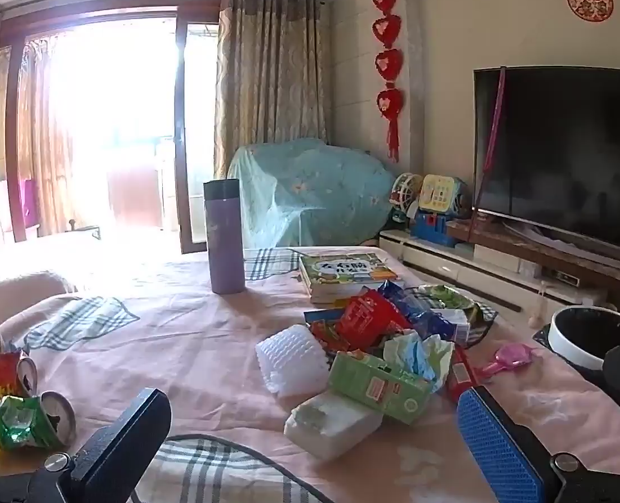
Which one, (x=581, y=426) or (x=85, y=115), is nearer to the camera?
(x=581, y=426)

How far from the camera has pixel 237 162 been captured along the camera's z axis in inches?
92.03

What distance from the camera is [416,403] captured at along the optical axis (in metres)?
0.246

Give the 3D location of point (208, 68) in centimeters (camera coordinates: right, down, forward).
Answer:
(-78.2, -144.7, 236.7)

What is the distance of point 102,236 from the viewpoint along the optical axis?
3.244 m

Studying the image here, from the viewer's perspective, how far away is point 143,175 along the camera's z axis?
11.048 feet

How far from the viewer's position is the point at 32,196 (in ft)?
8.933

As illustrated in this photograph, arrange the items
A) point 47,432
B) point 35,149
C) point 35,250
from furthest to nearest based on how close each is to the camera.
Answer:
point 35,149, point 35,250, point 47,432

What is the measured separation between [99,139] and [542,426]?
3.986m

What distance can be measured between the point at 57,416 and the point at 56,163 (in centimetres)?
372.3

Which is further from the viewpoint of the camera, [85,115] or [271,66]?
[85,115]

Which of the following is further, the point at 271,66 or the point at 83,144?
the point at 83,144

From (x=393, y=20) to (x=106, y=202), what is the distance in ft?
10.398

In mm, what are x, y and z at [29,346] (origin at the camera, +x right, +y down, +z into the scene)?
(-408, 123, 368)

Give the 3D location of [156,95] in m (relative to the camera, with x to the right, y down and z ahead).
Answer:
(-1.624, -1.713, 3.206)

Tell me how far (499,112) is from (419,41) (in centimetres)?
90.6

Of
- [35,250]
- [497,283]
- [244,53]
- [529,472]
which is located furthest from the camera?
[244,53]

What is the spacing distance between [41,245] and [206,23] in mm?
2016

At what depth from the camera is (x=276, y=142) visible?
262.4 centimetres

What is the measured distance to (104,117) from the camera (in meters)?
3.034

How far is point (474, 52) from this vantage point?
1.540m

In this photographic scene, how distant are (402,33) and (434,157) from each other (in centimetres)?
84.2

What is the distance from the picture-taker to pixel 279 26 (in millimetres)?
2342
